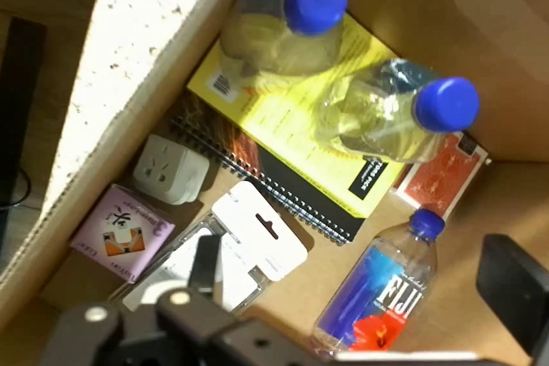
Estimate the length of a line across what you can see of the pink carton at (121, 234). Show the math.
Actual size ≈ 6.3 cm
Edges: (100, 264), (145, 202)
Apparent size = √((145 − 100)² + (264 − 202)²) = 77 px
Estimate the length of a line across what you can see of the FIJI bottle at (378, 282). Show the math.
Actual size ≈ 6.8 cm
Edges: (354, 266), (414, 307)
Apparent size = √((414 − 354)² + (307 − 266)²) = 73 px
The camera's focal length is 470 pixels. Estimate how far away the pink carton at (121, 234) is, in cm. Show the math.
Depth = focal length × actual size ÷ apparent size = 470 × 6.3 ÷ 77 = 38.5 cm
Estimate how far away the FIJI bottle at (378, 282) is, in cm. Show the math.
Depth = focal length × actual size ÷ apparent size = 470 × 6.8 ÷ 73 = 43.8 cm
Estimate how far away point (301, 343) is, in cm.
49.4
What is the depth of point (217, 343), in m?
0.093
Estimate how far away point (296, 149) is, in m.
0.426
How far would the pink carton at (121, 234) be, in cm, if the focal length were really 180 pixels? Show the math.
Depth = focal length × actual size ÷ apparent size = 180 × 6.3 ÷ 77 = 14.7 cm
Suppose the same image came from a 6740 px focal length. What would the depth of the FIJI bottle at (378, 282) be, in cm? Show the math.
Depth = focal length × actual size ÷ apparent size = 6740 × 6.8 ÷ 73 = 627.8 cm
